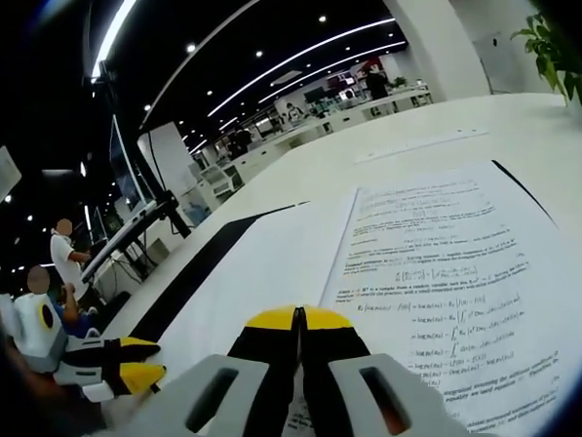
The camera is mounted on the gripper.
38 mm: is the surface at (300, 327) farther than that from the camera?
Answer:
yes
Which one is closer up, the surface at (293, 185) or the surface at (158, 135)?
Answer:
the surface at (293, 185)
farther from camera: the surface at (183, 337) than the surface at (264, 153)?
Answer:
no
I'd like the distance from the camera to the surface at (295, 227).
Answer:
252 mm
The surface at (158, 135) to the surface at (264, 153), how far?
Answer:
3192 mm
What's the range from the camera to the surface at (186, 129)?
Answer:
4945 mm
